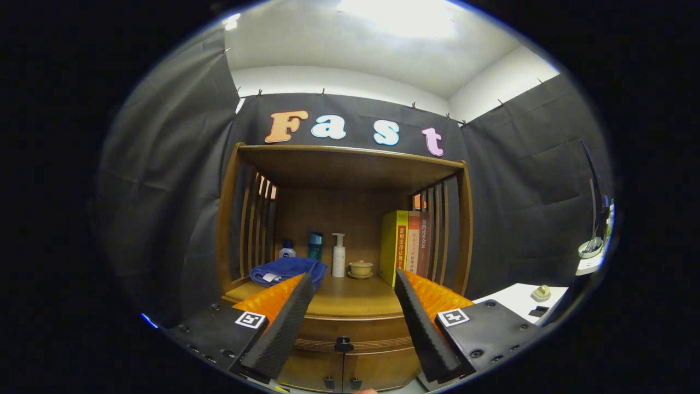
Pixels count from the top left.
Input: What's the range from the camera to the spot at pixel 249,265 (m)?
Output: About 0.485 m.
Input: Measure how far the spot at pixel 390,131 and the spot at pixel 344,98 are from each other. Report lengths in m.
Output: It's about 0.649 m.
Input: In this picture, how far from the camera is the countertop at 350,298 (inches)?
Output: I'd estimate 18.1 in.
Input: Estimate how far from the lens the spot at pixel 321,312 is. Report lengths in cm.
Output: Somewhere near 34.8 cm.
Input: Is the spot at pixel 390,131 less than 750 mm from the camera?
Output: no
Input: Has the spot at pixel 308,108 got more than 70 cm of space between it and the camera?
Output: yes
